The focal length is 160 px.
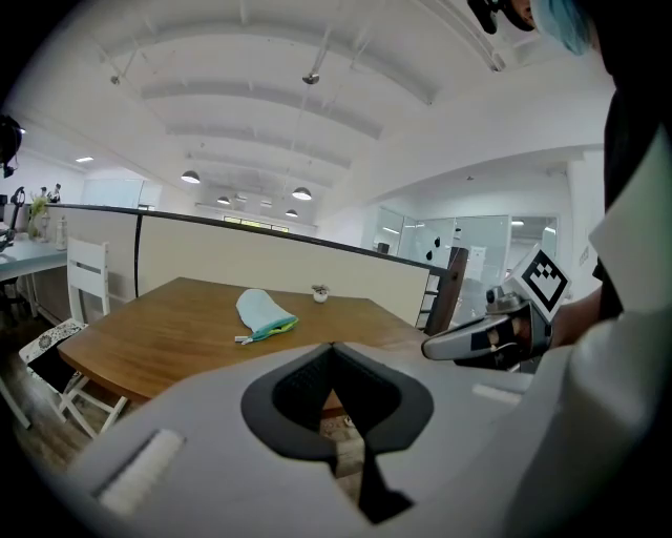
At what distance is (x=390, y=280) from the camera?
972 mm

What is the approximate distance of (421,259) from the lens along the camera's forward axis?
4.046 meters

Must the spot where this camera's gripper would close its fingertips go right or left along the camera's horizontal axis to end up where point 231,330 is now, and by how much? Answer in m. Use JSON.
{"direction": "left", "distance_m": 0.264}

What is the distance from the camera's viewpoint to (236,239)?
0.639 meters

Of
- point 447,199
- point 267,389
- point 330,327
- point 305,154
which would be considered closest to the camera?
point 267,389

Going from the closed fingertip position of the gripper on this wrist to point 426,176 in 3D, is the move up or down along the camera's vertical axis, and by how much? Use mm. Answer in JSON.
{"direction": "up", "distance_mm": 1310}

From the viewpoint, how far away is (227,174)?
4.174 metres

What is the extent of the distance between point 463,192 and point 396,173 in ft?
6.126

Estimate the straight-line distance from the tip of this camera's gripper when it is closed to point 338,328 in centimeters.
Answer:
40.9

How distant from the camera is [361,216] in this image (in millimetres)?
3743

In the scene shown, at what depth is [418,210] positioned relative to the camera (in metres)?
4.103

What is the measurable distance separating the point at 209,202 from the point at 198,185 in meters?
0.760

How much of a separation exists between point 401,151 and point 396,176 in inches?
18.23

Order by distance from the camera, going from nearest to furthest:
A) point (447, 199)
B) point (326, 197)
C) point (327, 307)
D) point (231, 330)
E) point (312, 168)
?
point (231, 330) < point (327, 307) < point (447, 199) < point (312, 168) < point (326, 197)

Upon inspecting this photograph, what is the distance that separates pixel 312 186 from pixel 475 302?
17.895ft

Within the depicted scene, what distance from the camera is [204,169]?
148.79 inches

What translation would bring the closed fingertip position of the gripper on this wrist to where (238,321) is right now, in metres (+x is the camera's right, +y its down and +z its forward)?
(-0.274, 0.105, 0.286)

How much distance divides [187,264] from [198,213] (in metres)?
5.883

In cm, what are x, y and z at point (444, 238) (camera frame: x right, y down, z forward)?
(281.3, -68.9, 345.5)

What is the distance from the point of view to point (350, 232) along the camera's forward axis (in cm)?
420.3

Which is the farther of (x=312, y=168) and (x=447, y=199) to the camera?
(x=312, y=168)

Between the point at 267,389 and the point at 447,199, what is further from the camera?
the point at 447,199

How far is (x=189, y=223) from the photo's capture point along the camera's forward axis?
0.549 metres

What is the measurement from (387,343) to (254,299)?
1.392 feet

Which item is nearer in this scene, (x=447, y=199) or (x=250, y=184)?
(x=447, y=199)

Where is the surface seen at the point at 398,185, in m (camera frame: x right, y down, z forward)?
(1.120, -1.362, 2.408)

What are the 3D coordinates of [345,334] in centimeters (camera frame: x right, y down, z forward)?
(4.0, 21.1, 45.5)
